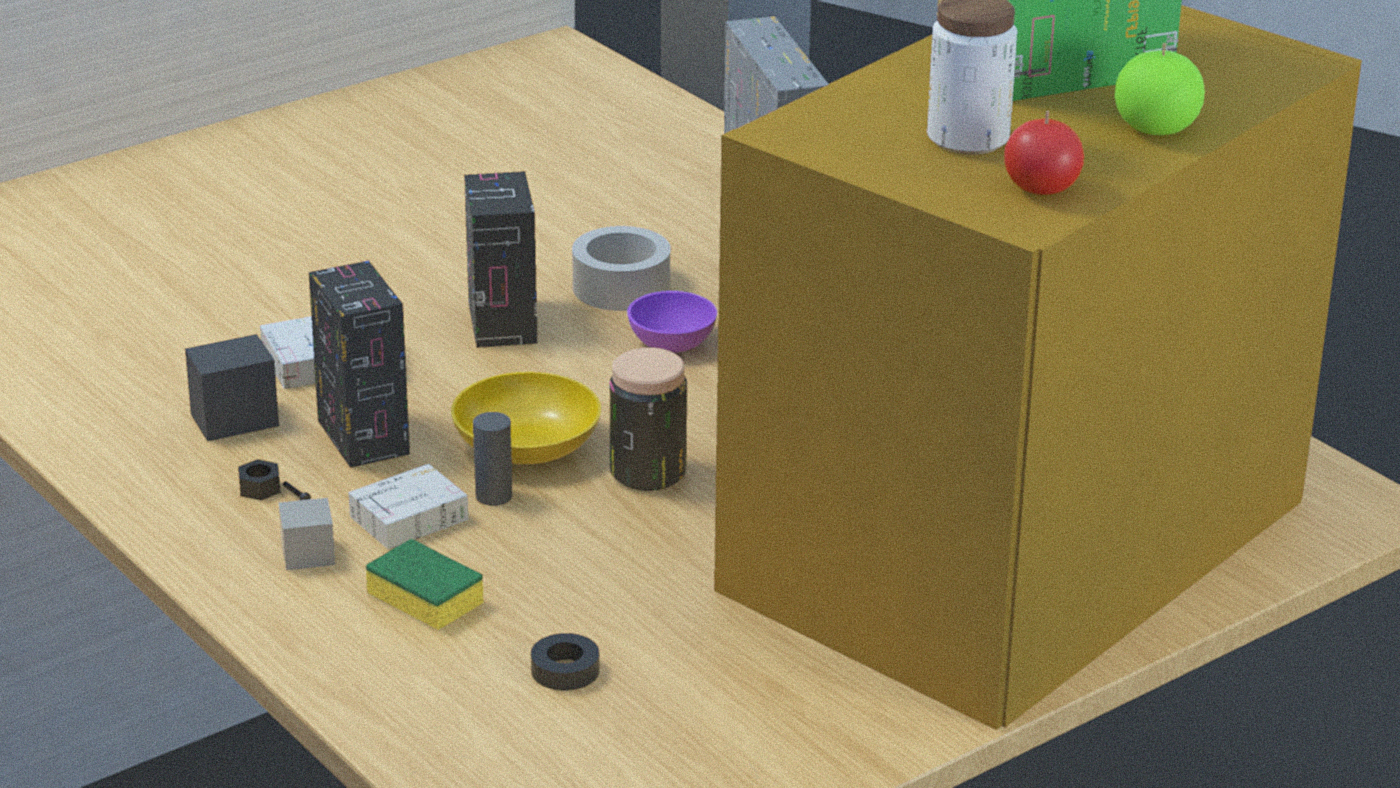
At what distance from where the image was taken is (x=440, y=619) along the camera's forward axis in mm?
2564

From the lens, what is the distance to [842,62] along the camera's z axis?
5.86 metres

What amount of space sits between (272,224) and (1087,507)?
46.82 inches

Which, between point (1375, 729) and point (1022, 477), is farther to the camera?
point (1375, 729)

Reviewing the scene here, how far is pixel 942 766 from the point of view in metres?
2.41

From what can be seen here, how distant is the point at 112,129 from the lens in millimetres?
3406

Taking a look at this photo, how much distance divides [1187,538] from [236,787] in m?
1.63

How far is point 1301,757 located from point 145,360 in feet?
5.63

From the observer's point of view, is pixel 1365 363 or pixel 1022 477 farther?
pixel 1365 363

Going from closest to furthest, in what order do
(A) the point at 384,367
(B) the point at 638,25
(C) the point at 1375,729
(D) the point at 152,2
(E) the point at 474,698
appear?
(E) the point at 474,698, (A) the point at 384,367, (D) the point at 152,2, (C) the point at 1375,729, (B) the point at 638,25

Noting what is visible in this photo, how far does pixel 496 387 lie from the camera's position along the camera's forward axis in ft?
9.46

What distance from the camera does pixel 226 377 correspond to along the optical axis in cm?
282.2

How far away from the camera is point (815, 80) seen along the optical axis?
2.95m

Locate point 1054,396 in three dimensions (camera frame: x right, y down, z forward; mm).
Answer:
(284, 2, 2322)

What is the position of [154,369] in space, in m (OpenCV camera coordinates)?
(-0.559, -0.025, 2.970)

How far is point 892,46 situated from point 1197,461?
3.46 meters

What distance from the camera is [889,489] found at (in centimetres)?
242.7
